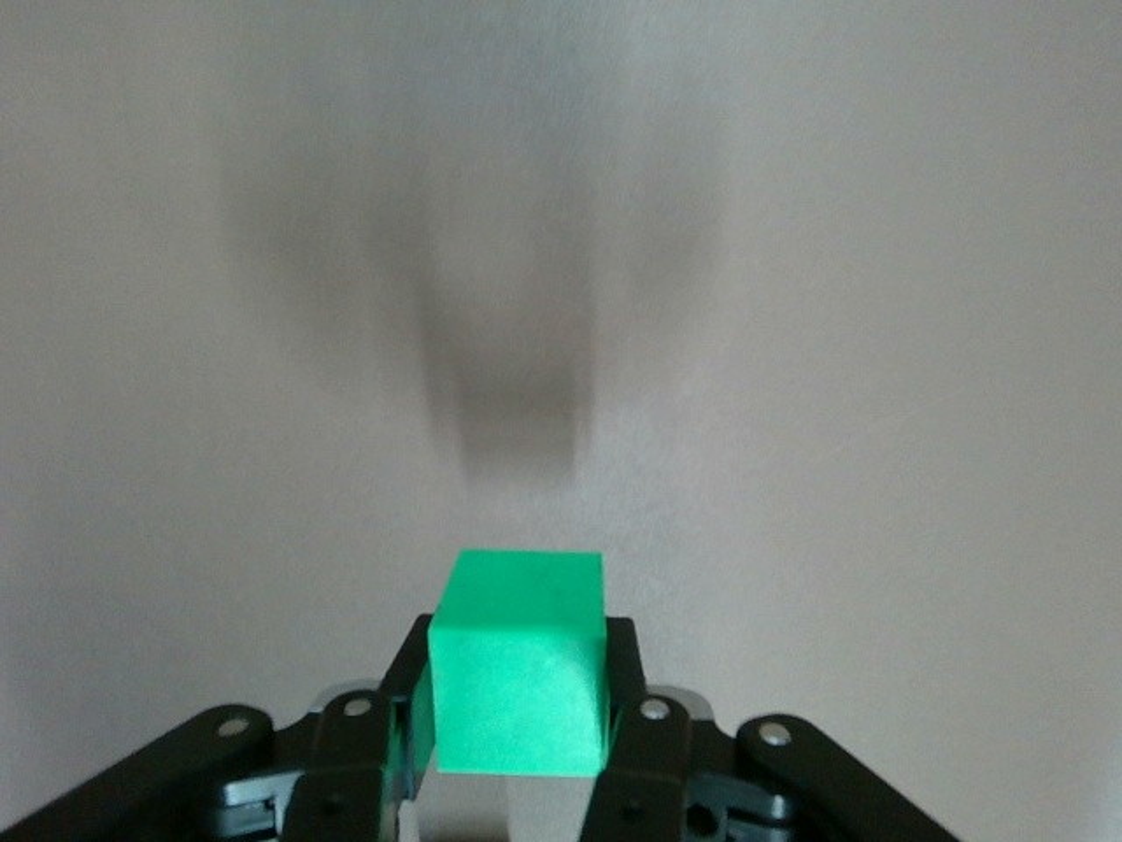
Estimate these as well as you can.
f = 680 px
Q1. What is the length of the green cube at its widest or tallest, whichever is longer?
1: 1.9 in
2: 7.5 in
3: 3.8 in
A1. 1

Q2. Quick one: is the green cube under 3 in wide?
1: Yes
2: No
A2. 1

